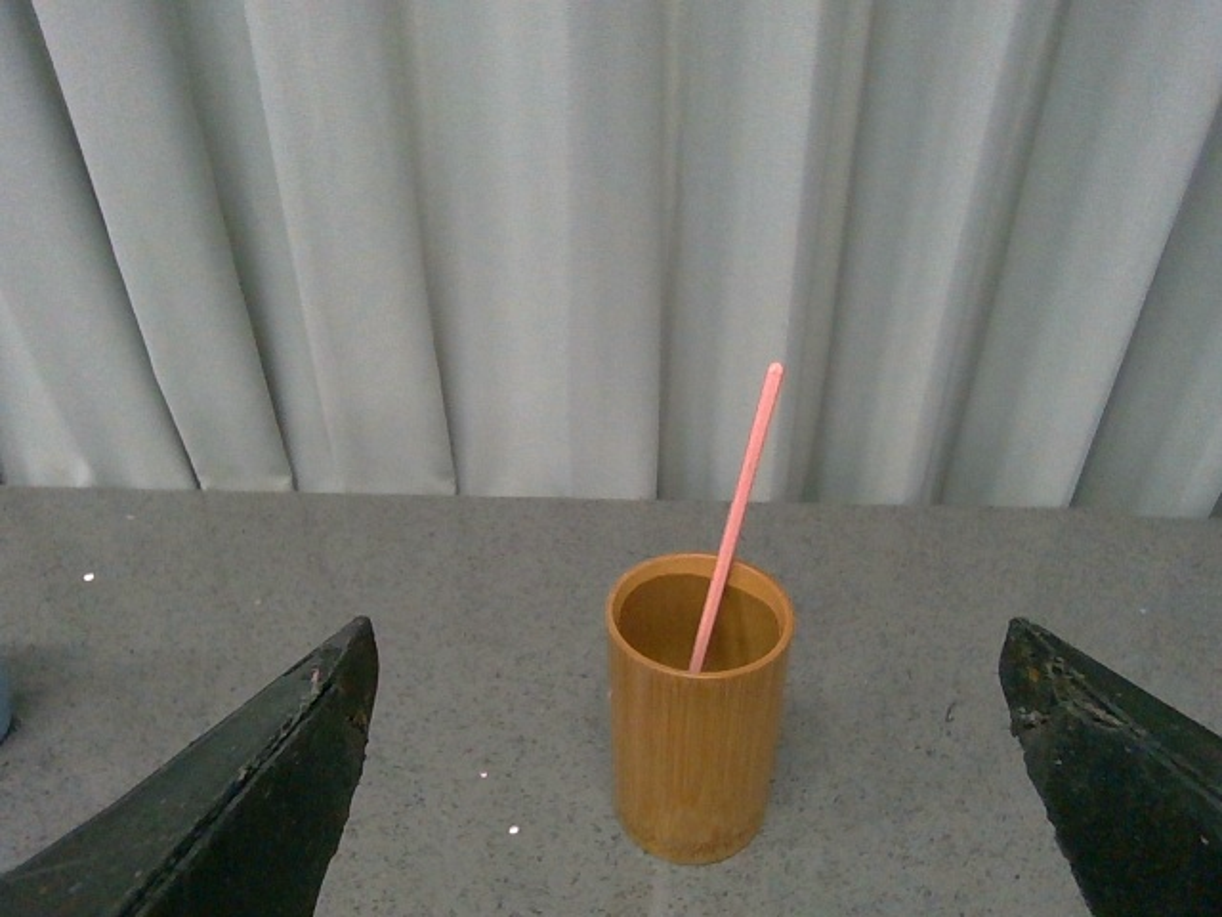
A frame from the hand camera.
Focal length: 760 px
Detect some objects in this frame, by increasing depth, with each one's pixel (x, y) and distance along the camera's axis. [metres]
- brown cup: [695, 753], 0.327 m
- pink straw: [770, 388], 0.351 m
- gray curtain: [508, 247], 0.563 m

